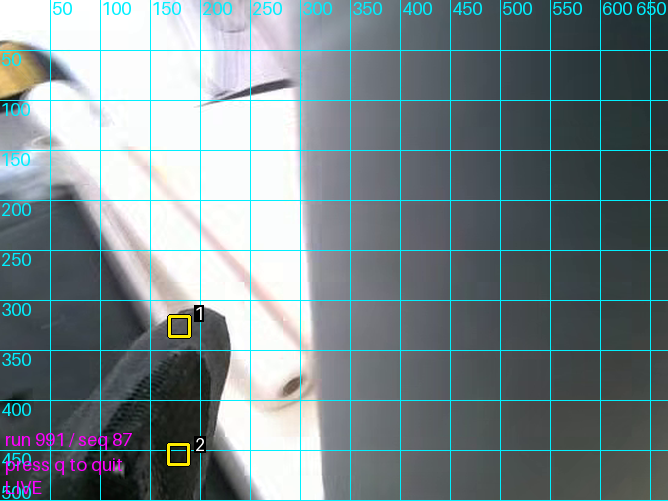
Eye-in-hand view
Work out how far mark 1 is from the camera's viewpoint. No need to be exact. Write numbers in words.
Nine centimetres
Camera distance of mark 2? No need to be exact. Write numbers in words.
Seven centimetres
